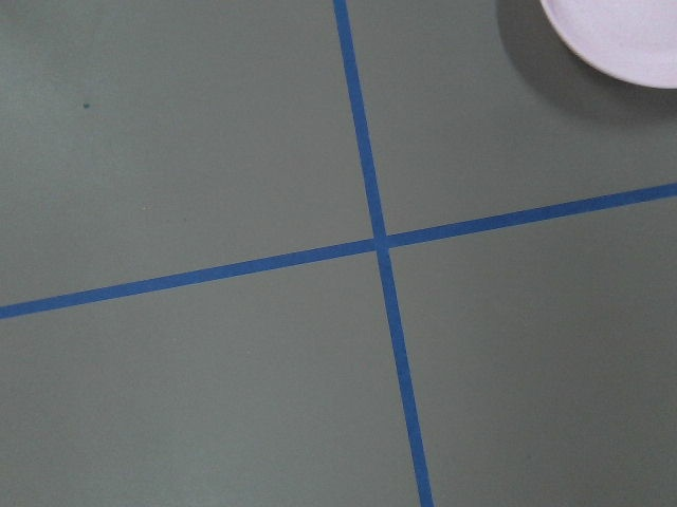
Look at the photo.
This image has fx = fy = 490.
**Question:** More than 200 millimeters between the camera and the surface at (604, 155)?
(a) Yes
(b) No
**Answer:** a

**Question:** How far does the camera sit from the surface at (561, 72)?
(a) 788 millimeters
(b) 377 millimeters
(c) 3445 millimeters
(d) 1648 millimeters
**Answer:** b

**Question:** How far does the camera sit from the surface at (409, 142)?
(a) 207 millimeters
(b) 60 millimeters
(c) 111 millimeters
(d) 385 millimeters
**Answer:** d

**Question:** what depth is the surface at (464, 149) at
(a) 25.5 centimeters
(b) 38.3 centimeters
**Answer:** b

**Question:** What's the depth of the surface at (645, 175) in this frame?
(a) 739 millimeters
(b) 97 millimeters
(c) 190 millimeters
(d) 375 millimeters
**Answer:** d

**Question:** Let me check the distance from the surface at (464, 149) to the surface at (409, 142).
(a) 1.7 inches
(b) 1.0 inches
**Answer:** a

